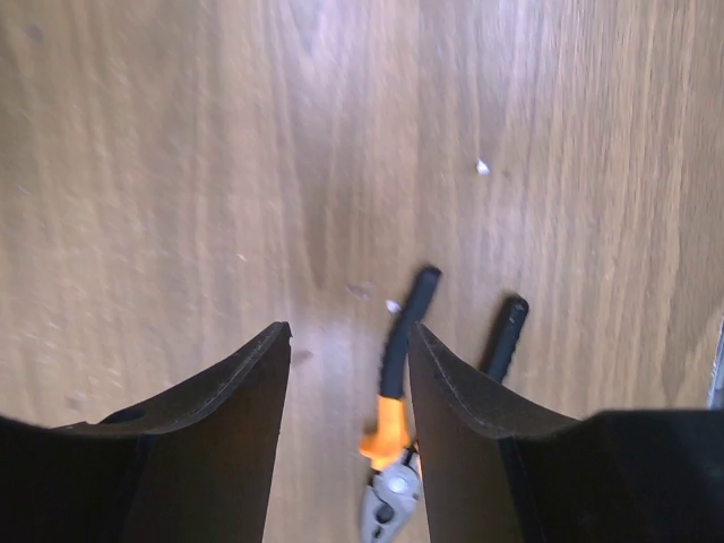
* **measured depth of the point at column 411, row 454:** 0.205 meters
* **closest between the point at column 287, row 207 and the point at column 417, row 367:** The point at column 417, row 367
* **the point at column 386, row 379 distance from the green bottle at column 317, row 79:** Not found
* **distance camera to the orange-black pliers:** 0.197 meters
